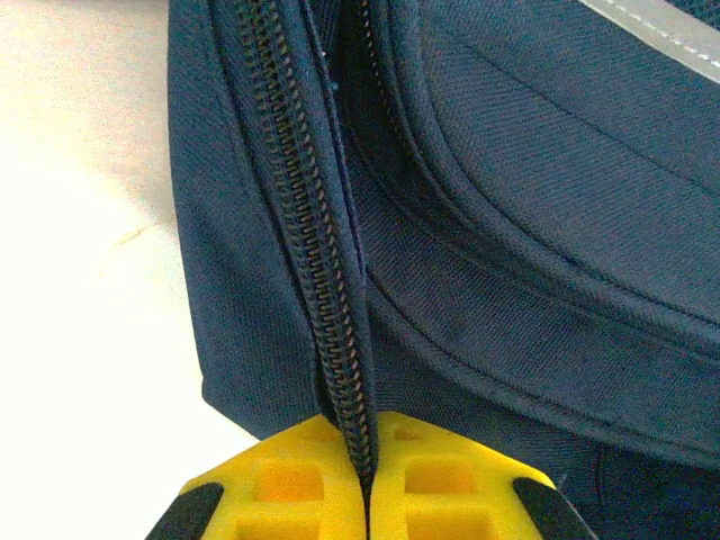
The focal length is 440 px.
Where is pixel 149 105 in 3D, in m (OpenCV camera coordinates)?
(-0.061, -0.047, 0.126)

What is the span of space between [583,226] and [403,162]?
5.9 cm

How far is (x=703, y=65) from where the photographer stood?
0.13 m

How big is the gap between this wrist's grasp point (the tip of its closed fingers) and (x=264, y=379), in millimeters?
31

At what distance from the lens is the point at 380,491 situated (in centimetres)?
6.3

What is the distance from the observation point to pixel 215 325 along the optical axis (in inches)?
4.31

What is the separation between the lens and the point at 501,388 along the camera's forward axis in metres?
0.13

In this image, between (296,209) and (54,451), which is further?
(54,451)

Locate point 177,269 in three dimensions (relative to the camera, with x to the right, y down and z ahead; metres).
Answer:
(-0.055, 0.000, 0.133)

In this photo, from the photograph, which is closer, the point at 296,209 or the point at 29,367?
the point at 296,209

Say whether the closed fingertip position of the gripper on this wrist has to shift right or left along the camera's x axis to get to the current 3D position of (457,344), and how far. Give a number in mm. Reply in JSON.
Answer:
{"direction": "right", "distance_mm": 27}

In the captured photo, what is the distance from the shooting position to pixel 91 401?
0.13 meters

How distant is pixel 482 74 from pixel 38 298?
5.30 inches

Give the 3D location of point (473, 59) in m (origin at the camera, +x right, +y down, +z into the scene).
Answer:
(0.030, -0.056, 0.117)

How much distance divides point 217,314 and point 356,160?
0.05 m

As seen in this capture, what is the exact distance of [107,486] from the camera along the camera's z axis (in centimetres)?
13.3

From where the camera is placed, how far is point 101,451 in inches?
5.17

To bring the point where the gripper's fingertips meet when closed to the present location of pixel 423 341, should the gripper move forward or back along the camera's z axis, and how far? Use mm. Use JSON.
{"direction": "forward", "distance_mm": 33}

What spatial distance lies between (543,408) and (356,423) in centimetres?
8.7

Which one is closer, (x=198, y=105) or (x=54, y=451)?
(x=198, y=105)

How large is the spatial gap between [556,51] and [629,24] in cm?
2.6

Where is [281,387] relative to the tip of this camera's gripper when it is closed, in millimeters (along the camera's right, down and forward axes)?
(-21, -6, 15)

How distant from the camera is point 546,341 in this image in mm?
135

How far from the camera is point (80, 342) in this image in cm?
12.5

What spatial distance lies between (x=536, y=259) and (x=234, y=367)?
8.8 cm
